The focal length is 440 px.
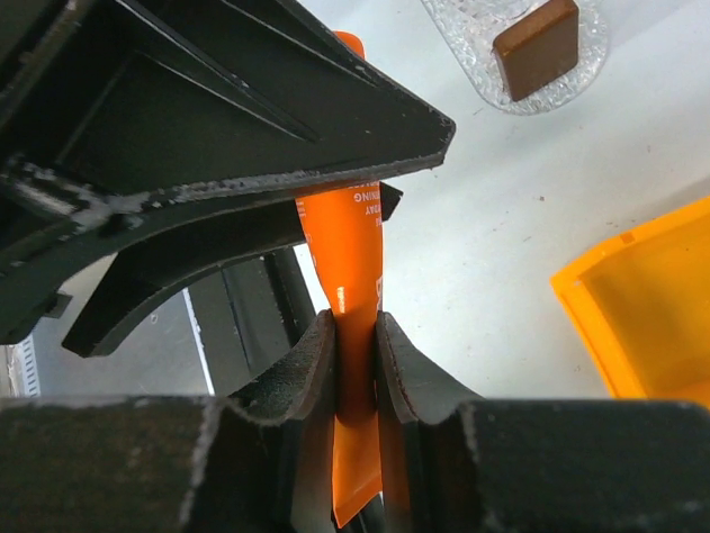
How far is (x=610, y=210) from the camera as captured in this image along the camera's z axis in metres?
0.350

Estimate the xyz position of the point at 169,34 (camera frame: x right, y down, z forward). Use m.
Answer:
(-0.037, -0.046, 0.088)

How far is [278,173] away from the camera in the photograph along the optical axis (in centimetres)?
9.8

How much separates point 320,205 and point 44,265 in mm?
65

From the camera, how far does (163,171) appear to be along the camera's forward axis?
0.304 ft

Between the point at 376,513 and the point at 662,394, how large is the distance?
269 millimetres

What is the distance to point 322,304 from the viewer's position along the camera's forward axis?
0.469 meters

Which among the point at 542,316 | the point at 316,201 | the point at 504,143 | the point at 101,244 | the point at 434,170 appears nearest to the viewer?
the point at 101,244

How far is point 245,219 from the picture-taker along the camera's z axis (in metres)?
0.153

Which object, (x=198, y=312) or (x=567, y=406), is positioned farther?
(x=198, y=312)

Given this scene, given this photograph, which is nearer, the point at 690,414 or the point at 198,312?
the point at 690,414

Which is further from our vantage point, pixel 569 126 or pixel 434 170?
pixel 434 170

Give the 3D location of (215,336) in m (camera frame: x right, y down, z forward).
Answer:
(-0.166, 0.084, 0.524)

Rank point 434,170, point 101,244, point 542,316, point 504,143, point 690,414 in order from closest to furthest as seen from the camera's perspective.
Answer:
point 690,414
point 101,244
point 542,316
point 504,143
point 434,170

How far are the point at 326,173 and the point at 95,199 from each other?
0.153 feet

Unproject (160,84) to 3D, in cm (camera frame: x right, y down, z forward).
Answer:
(-4.2, -3.9, 9.5)

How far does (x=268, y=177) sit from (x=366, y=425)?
8.1 cm

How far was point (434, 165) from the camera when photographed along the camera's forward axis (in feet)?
0.365

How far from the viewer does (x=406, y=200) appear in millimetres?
436

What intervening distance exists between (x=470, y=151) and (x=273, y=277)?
0.251 metres

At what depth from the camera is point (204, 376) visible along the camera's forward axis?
527 millimetres

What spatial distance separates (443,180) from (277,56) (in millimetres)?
335

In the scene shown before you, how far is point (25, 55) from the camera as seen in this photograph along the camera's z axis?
81 mm
